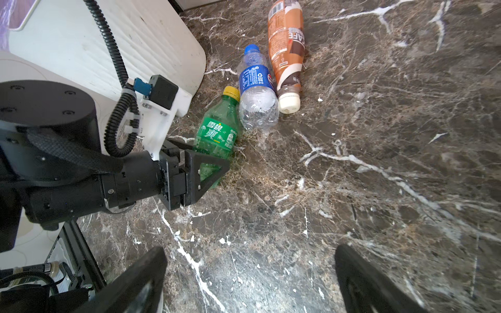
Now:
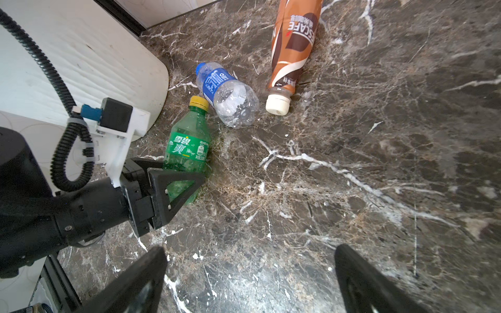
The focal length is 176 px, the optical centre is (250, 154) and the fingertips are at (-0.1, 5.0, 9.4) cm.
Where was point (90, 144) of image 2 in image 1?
[137, 116]
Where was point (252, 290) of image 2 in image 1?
[282, 283]
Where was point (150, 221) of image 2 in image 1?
[181, 197]
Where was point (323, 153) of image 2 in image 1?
[374, 158]
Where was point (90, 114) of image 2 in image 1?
[141, 87]
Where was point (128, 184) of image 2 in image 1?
[169, 158]
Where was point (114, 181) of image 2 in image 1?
[154, 154]
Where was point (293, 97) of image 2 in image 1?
[344, 97]
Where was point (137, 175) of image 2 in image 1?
[174, 153]
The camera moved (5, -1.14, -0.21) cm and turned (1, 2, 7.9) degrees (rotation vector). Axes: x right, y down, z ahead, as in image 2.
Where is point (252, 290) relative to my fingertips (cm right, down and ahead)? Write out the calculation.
Match in image 1: (282, 283)
Lens distortion: small
With the camera's turn undone = (282, 283) rotated by (-1, -2, -7.9) degrees = (294, 282)
Parallax in x = 294 - 252 = 42 px
Pixels from centre = 294 - 250 = 44 px
Depth = (focal length × move right - pixels from centre × move ahead) / parallax = (176 × 5 - 44 × (-0.21)) / 42 = (880 - (-9.24)) / 42 = 889.24 / 42 = 21.2 cm
Right of the camera ≈ 0.2 cm
Down from the camera ≈ 15.3 cm
Offset = (right, down, depth) - fingertips = (0.2, 15.3, 21.2) - (-0.1, 5.0, 9.4) = (0.3, 10.3, 11.8) cm
Between the fingers? no
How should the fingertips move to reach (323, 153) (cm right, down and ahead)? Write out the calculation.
Match in image 1: (374, 158)
Lens distortion: small
With the camera's turn undone = (374, 158) rotated by (-1, -2, -7.9) degrees = (365, 145)
Parallax in x = 365 - 323 = 42 px
Pixels from centre = 365 - 250 = 115 px
Depth = (focal length × move right - pixels from centre × move ahead) / parallax = (176 × 5 - 115 × (-0.21)) / 42 = (880 - (-24.15)) / 42 = 904.15 / 42 = 21.5 cm
Right of the camera = (x - centre x) × depth / focal length = (323 - 250) × 21.5 / 176 = 8.9 cm
Down from the camera = (y - centre y) × depth / focal length = (153 - 154) × 21.5 / 176 = -0.1 cm
Offset = (right, down, depth) - fingertips = (8.9, -0.1, 21.5) - (-0.1, 5.0, 9.4) = (9.0, -5.1, 12.1) cm
Between the fingers? no
